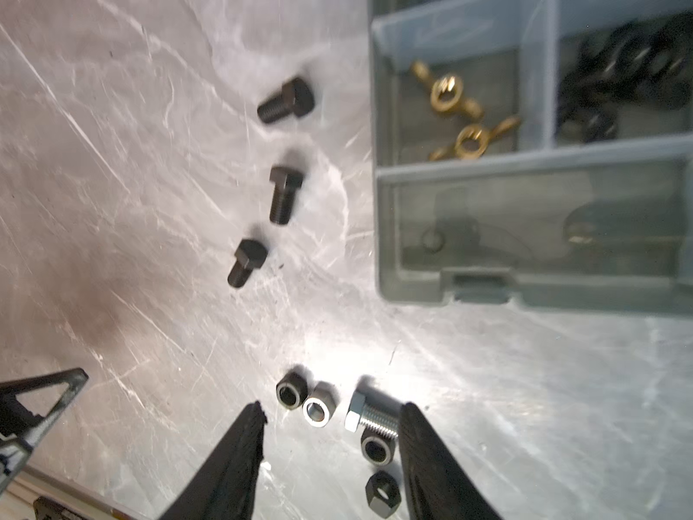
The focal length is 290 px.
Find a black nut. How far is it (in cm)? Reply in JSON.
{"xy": [292, 388], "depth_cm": 24.3}
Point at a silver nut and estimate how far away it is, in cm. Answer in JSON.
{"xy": [318, 407], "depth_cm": 24.6}
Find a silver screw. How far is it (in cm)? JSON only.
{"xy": [367, 416], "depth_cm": 21.6}
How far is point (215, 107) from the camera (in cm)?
25.0
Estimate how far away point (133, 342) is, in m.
0.335
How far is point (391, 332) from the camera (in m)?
0.217
